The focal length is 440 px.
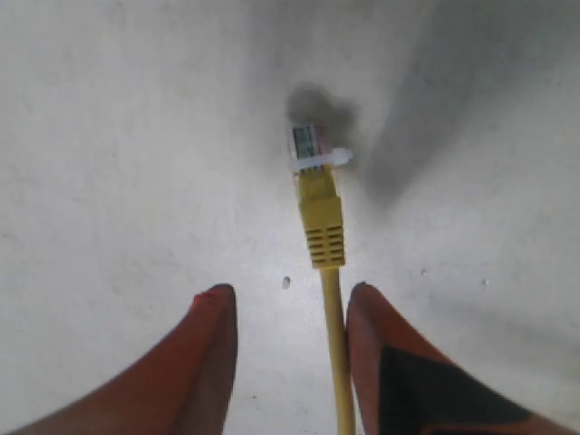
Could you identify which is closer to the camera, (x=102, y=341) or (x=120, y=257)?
(x=120, y=257)

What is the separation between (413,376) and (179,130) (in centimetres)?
9.2

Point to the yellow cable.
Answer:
(333, 325)

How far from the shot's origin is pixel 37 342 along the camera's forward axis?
0.20 metres

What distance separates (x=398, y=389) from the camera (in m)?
0.07

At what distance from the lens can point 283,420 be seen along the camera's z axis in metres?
0.20

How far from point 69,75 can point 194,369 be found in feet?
0.31

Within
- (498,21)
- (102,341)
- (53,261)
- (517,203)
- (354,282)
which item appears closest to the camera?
(498,21)

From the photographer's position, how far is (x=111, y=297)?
0.578 feet

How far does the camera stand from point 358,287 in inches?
4.43

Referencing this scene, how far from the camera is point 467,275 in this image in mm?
139

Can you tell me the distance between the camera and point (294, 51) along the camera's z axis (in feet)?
0.37

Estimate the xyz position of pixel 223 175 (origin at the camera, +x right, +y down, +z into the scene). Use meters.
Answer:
(-0.020, -0.007, 0.137)

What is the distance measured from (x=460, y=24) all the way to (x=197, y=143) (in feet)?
0.25

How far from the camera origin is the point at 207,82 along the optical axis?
122 mm

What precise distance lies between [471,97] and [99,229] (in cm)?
12.7

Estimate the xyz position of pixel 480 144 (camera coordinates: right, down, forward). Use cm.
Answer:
(5.0, -1.4, 11.7)

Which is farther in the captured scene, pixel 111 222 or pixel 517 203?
pixel 111 222
